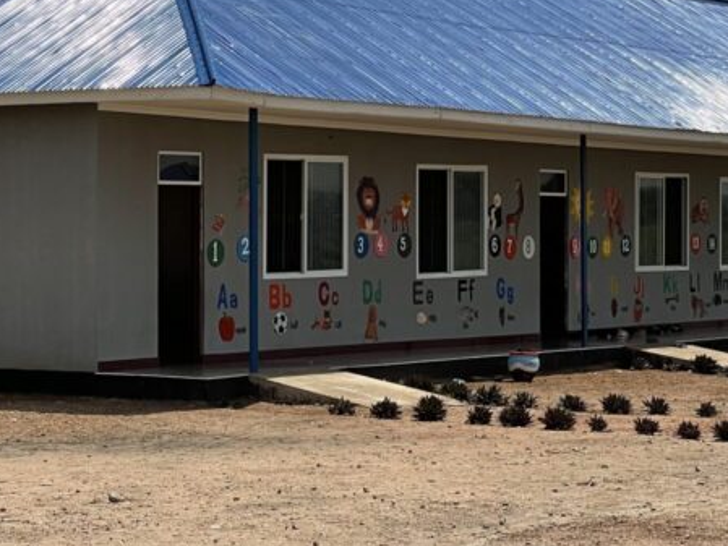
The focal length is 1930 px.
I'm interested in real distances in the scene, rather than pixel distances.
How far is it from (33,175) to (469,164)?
6.15 metres

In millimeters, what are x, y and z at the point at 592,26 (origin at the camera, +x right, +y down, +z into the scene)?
(3388, -3649, 28367)

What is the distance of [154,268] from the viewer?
1955 cm

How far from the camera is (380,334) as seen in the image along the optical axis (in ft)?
73.0

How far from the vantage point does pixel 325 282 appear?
845 inches

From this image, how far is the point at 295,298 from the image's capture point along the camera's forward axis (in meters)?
21.2

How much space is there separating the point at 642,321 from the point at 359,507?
15.5 m

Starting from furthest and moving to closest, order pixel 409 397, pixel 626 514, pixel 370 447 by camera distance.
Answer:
pixel 409 397 → pixel 370 447 → pixel 626 514

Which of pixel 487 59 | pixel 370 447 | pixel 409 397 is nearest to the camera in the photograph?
pixel 370 447

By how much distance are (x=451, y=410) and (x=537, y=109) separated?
566 centimetres

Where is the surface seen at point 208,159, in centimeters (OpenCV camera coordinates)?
(-161, -118, 1999)

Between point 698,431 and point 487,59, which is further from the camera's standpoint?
point 487,59

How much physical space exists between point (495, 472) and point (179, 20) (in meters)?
7.85

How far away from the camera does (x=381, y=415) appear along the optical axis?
17054 mm

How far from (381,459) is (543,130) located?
9.27 metres

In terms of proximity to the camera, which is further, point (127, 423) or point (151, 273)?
point (151, 273)

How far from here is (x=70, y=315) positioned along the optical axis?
19.0m

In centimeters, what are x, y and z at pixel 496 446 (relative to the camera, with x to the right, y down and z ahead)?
(103, 134, 1497)

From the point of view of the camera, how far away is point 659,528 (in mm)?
10740

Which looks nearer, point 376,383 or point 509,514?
point 509,514

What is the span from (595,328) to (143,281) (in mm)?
8207

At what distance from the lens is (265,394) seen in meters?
18.6

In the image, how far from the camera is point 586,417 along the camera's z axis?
17.5 metres
